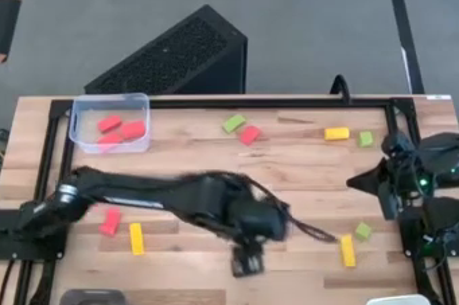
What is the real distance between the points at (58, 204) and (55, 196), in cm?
1.8
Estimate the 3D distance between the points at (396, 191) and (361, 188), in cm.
9.6
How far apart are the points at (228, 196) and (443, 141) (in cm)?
36.6
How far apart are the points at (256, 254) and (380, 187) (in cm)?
23.4
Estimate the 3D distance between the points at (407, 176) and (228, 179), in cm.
30.7
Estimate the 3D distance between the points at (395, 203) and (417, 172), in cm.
7.4
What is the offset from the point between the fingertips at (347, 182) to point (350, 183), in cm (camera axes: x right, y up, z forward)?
0.2, -0.2, -1.0
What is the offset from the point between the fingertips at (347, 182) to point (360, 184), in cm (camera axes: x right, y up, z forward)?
1.5, -0.4, -2.4
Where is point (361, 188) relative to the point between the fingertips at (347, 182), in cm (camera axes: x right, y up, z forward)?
1.9, -1.1, -2.0
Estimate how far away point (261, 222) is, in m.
0.635
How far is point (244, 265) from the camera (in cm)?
74.0
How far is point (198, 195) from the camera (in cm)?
61.0
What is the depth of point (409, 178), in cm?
71.2
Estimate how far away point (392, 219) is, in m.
0.689
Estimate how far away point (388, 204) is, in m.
0.679
